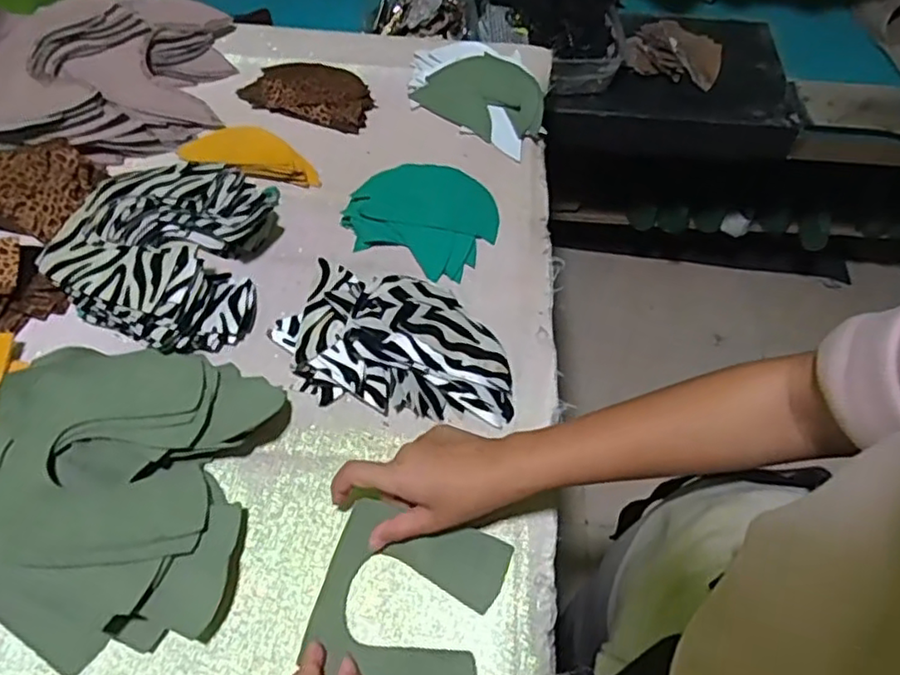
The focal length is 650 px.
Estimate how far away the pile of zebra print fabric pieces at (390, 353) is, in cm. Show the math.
Opposite edges: (268, 332), (512, 384)
Actual span: about 20.9 cm
Span in pixels = sqrt((512 - 268)^2 + (384 - 332)^2) = 249 px
Distance = focal length * actual span / span in pixels = 650 * 20.9 / 249 = 54.6 cm
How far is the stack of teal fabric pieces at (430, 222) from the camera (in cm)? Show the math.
Opposite edges: (341, 222), (500, 222)
Actual span: about 15.7 cm
Span in pixels = 500 - 341 = 159 px
Distance = focal length * actual span / span in pixels = 650 * 15.7 / 159 = 64.2 cm
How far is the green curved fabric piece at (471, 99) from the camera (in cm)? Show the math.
Opposite edges: (426, 77), (537, 134)
Actual span: about 13.8 cm
Span in pixels = sqrt((537 - 426)^2 + (134 - 77)^2) = 125 px
Distance = focal length * actual span / span in pixels = 650 * 13.8 / 125 = 71.8 cm
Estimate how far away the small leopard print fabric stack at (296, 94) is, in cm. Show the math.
Opposite edges: (239, 88), (366, 123)
Actual span: about 14.6 cm
Span in pixels = sqrt((366 - 239)^2 + (123 - 88)^2) = 132 px
Distance = focal length * actual span / span in pixels = 650 * 14.6 / 132 = 71.9 cm
